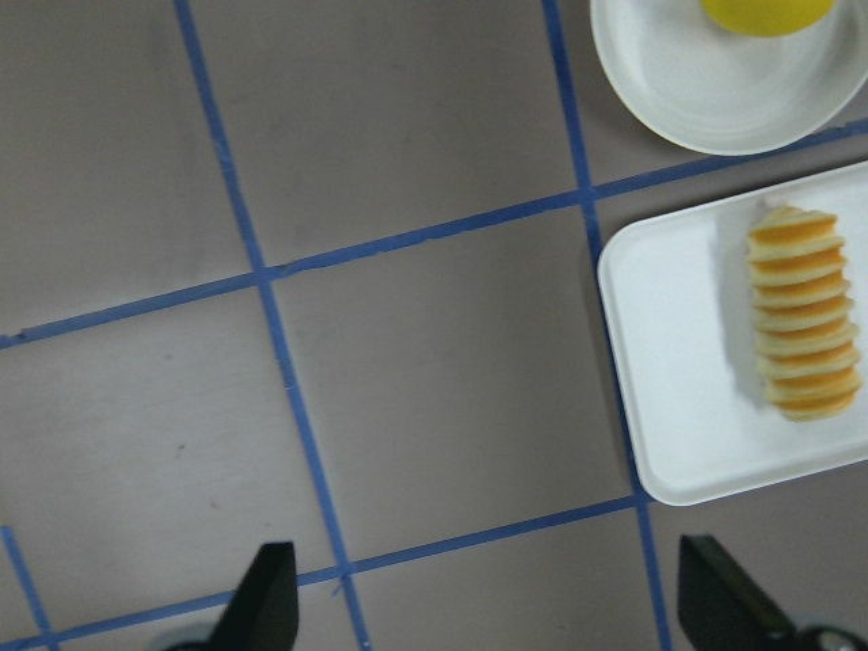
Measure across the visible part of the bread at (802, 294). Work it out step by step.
Actual size ≈ 14.8 cm
Opposite edges: (795, 208), (813, 417)
Apparent size = sqrt((813 - 795)^2 + (417 - 208)^2) = 210 px
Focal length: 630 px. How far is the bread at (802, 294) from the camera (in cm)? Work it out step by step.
Depth = focal length * actual size / apparent size = 630 * 14.8 / 210 = 44.4 cm
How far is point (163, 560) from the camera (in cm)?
49.5
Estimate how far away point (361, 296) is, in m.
0.46
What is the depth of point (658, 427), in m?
0.48
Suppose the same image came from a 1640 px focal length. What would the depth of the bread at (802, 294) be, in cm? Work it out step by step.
Depth = focal length * actual size / apparent size = 1640 * 14.8 / 210 = 115.6 cm
